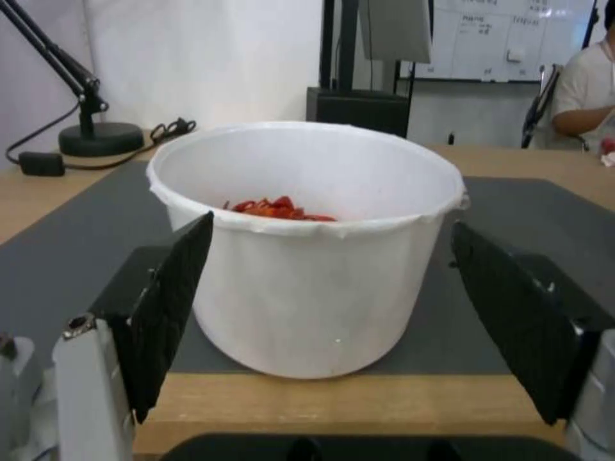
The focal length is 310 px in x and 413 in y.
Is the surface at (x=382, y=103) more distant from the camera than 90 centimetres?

No.

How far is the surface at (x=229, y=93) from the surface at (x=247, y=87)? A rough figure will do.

About 5 centimetres.

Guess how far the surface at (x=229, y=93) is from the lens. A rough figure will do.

About 75 centimetres.

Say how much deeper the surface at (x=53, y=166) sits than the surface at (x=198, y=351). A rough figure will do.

About 24 centimetres.

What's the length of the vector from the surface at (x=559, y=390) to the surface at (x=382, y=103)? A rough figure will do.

About 61 centimetres.

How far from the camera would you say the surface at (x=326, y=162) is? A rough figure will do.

About 35 centimetres.

